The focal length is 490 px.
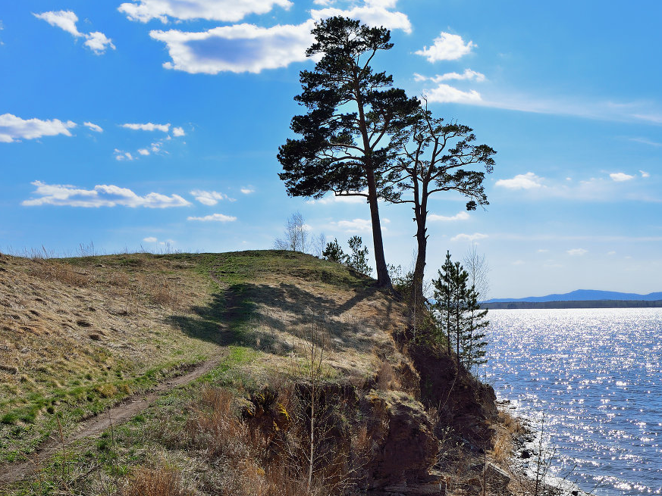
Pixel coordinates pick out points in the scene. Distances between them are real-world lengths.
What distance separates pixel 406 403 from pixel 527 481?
6615mm

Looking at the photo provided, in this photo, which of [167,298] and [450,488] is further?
[167,298]

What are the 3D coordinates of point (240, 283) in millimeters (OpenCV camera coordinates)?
(-5533, 2219, 31594)

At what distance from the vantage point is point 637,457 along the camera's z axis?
2173cm

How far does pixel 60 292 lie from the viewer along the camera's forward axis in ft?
64.8

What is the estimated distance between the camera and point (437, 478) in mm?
14382

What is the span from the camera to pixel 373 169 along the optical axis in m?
34.7

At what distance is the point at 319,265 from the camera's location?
127ft

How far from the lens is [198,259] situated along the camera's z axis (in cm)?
3961

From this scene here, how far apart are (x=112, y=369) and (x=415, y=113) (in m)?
25.5

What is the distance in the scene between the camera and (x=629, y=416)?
2959cm

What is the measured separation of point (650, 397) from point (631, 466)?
18063 millimetres

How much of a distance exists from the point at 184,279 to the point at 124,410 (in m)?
19.6

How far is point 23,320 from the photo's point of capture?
588 inches

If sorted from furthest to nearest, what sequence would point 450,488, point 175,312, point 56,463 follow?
1. point 175,312
2. point 450,488
3. point 56,463

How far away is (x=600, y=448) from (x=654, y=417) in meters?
8.58

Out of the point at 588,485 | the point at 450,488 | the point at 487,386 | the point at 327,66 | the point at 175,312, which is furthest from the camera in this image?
the point at 327,66

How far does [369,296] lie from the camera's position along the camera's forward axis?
31.5 metres

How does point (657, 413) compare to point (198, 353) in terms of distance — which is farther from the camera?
point (657, 413)

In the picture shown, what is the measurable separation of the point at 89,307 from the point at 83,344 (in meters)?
4.76

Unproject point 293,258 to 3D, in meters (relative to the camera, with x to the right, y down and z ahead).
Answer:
(-2.99, 0.88, 41.80)

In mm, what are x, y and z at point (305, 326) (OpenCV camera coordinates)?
(-1065, 3545, 22480)

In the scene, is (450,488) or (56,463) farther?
(450,488)
